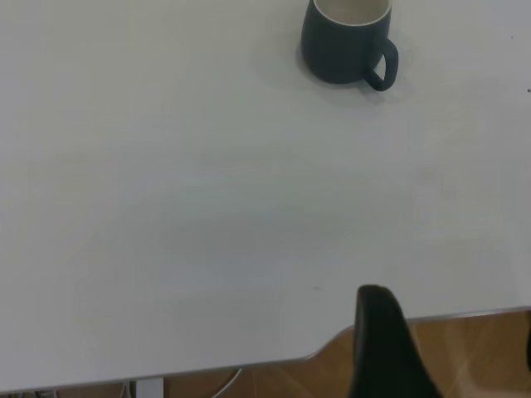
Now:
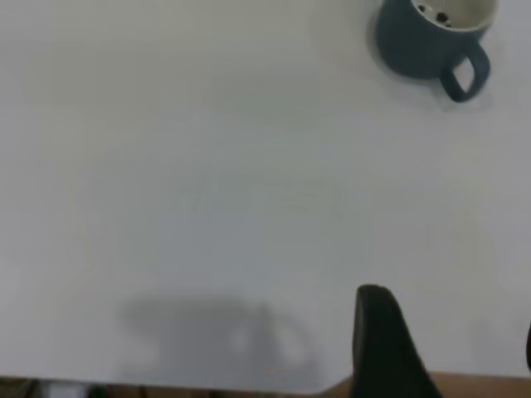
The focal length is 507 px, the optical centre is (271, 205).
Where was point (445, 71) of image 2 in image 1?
[367, 71]
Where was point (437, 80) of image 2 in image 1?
[363, 80]
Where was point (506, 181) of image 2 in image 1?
[440, 149]
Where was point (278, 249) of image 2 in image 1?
[249, 237]
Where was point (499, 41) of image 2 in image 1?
[407, 45]
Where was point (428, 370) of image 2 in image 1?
[408, 320]
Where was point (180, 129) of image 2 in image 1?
[146, 153]
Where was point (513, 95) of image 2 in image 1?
[429, 83]
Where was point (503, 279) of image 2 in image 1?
[458, 230]
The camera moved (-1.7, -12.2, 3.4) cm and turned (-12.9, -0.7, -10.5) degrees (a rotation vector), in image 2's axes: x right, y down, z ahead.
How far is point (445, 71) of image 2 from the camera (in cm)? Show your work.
Same point in image 1: (367, 71)
Lens distortion: small
Corrected for the turn = (367, 71) rotated by (12.9, 0.7, 10.5) degrees = (418, -38)
Disparity in y = -38 - 71 = -109 px
Pixels from centre = -38 - 205 = -243 px
Depth = (focal length × move down - pixels from centre × move ahead) / disparity = (507 × (-12.2) - (-243) × 3.4) / (-109) = (-6185.4 - (-826.2)) / (-109) = -5359.2 / (-109) = 49.2 cm
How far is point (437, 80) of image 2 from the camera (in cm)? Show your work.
Same point in image 1: (363, 80)
Lens distortion: small
Corrected for the turn = (363, 80) rotated by (12.9, 0.7, 10.5) degrees = (411, -28)
Disparity in y = -28 - 80 = -108 px
Pixels from centre = -28 - 205 = -233 px
Depth = (focal length × move down - pixels from centre × move ahead) / disparity = (507 × (-12.2) - (-233) × 3.4) / (-108) = (-6185.4 - (-792.2)) / (-108) = -5393.2 / (-108) = 49.9 cm
